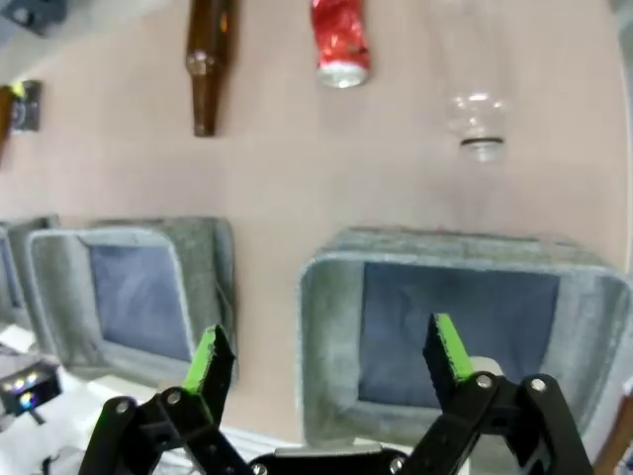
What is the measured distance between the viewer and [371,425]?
36.9cm

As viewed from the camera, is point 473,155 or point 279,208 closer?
point 473,155

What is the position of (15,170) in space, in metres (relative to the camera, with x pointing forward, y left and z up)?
(0.543, 0.613, 0.152)

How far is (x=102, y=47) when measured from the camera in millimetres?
440

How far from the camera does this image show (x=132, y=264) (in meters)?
0.454

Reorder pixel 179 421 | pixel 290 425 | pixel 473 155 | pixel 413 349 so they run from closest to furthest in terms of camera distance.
pixel 179 421
pixel 473 155
pixel 413 349
pixel 290 425

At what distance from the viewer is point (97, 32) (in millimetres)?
441

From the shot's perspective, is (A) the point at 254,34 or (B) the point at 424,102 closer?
(B) the point at 424,102

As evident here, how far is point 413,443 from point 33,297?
0.569 m

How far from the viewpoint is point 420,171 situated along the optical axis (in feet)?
1.126

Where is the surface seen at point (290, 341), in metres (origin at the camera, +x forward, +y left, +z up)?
(0.408, 0.030, -0.111)

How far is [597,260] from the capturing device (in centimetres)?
23.4

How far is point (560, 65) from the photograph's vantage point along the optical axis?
28.4 centimetres

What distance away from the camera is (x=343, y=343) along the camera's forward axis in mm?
368

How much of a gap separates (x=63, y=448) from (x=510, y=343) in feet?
3.048

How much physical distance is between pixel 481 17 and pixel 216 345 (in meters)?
0.389

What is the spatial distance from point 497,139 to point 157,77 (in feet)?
1.354

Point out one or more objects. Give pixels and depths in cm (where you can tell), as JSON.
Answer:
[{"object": "CAN basket", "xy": [455, 247]}, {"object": "dark can", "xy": [25, 104], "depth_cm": 46.5}, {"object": "red can", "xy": [339, 39], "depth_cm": 30.5}]
